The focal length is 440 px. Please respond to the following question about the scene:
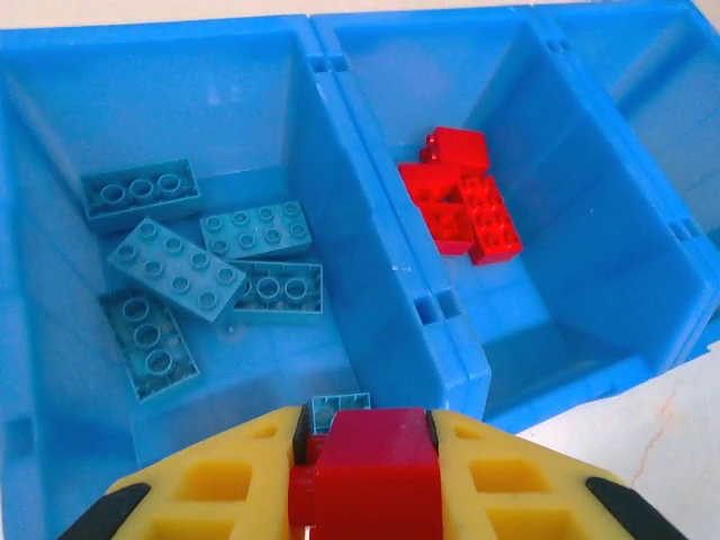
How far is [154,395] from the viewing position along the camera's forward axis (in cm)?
22.0

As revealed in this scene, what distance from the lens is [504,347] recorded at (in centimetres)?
30.1

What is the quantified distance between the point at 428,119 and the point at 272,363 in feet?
0.682

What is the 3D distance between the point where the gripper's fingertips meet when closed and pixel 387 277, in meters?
0.103

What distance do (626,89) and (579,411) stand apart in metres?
0.279

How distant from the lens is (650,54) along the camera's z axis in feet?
1.154

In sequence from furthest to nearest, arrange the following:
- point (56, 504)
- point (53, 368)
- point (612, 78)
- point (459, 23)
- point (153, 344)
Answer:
point (612, 78) → point (459, 23) → point (153, 344) → point (53, 368) → point (56, 504)

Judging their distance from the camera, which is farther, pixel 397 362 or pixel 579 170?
pixel 579 170

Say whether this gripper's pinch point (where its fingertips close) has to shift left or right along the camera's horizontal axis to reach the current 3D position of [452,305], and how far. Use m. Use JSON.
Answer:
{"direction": "right", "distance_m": 0.036}

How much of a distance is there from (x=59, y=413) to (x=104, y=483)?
1.69 inches

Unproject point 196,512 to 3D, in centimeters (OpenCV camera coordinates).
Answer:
(-2.2, 3.3, 5.9)

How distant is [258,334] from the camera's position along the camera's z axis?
0.268m

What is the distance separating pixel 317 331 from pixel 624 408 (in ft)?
0.723

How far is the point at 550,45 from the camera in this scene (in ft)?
0.903

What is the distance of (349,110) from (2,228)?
14.7 cm

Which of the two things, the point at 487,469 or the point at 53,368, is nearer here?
the point at 487,469

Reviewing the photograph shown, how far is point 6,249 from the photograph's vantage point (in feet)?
0.495

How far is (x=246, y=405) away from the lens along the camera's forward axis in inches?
9.84

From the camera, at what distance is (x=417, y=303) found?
0.181m

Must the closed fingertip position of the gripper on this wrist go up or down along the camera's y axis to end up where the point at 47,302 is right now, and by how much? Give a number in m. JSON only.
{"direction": "up", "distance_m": 0.022}

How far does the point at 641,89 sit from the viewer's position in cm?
37.1

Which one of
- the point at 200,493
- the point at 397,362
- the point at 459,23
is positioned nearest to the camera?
the point at 200,493

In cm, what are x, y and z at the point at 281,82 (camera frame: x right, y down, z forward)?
(-4.4, -10.5, 24.8)

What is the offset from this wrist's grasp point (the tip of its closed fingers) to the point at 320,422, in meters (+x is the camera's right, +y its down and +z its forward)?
(-0.023, 0.047, 0.142)

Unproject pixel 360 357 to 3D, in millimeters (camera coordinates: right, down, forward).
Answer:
(0, 49, 249)
